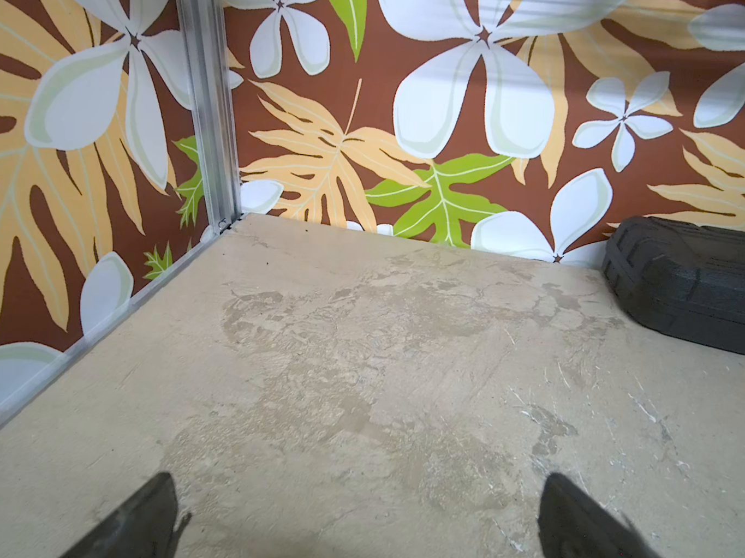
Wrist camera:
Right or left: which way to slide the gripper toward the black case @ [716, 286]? Right.
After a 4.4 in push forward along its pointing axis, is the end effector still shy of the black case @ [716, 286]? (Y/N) Y.
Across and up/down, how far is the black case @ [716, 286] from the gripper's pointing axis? Right: 12.1 in, down: 2.1 in.
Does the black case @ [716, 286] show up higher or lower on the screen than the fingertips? Higher.
